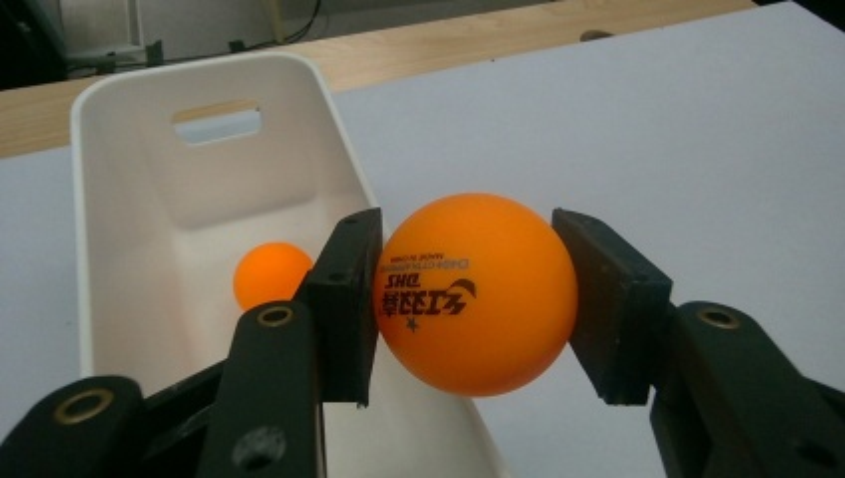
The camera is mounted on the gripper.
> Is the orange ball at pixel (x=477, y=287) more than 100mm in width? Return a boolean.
False
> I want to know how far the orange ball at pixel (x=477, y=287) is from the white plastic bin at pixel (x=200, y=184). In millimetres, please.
208mm
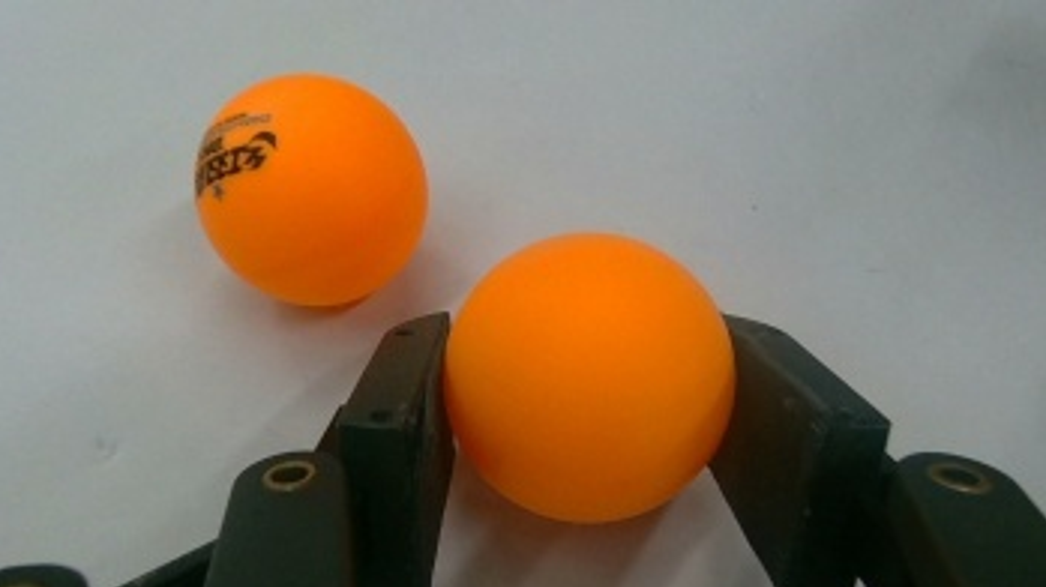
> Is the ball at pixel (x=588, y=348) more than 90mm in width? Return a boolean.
False
